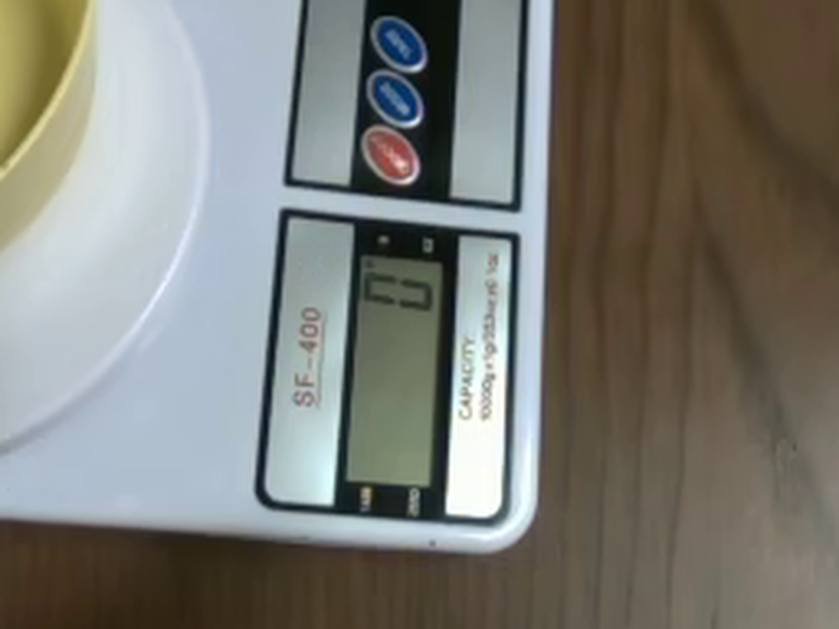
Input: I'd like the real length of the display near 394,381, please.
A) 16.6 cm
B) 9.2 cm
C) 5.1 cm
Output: C)
